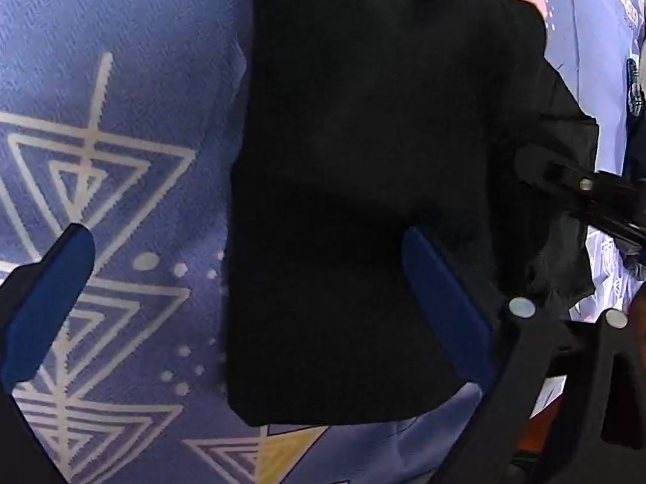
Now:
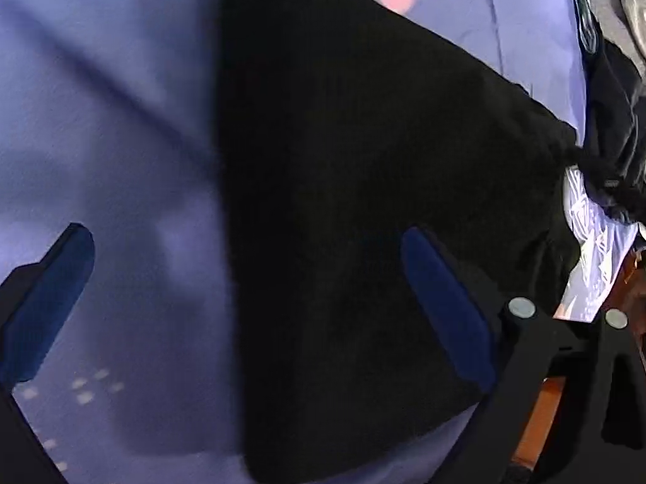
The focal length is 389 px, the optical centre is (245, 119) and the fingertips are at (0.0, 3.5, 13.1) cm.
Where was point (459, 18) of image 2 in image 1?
[558, 52]
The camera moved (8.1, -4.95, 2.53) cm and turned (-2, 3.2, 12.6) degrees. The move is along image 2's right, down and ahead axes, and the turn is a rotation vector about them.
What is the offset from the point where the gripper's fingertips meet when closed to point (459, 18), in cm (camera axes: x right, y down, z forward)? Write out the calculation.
Match in image 1: (558, 52)
Lens distortion: too large to triangulate
Depth ≈ 22.2 cm
Right of the camera ≈ 14.1 cm
Down from the camera ≈ -6.7 cm
From the fingertips = (right, down, depth) - fingertips = (14.1, -6.7, 22.2) - (0.0, 3.5, 13.1) = (14.1, -10.2, 9.1) cm
Between the fingers? no
